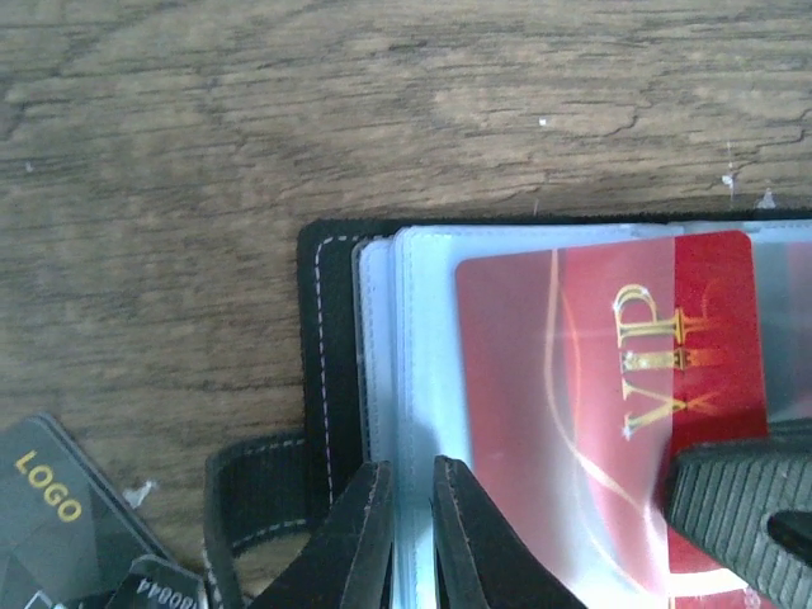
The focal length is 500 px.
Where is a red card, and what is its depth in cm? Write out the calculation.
Position in the image: (613, 355)
Endpoints: (472, 436), (765, 408)
Size in pixels = sqrt((765 - 472)^2 + (436 - 408)^2) = 294 px
Actual size ≈ 6.4 cm
Depth = focal length * actual size / size in pixels = 500 * 6.4 / 294 = 10.9 cm
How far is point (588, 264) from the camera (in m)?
0.104
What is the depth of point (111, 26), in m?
0.093
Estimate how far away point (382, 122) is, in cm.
10.2
